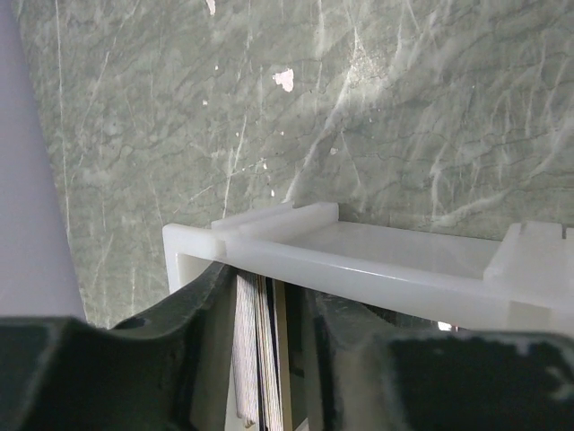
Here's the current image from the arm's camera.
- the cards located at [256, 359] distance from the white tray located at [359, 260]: 7.5 centimetres.
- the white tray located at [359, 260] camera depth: 9.5 centimetres.
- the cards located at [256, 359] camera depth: 14.4 centimetres.
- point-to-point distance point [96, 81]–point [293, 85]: 20.4 centimetres.
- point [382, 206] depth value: 16.7 centimetres.
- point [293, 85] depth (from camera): 18.2 centimetres.
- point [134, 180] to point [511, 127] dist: 26.2 centimetres.
